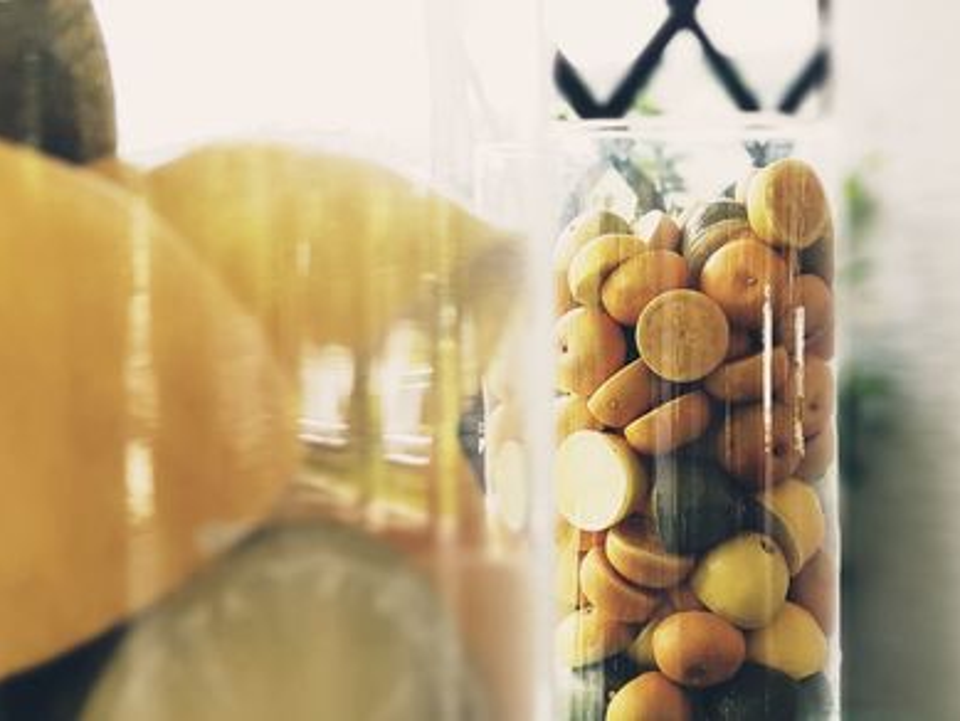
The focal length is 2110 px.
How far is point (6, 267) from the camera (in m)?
0.794
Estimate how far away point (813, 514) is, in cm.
145.0
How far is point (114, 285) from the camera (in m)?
0.813
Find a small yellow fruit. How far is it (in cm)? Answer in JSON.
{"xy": [744, 581], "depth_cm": 139.4}
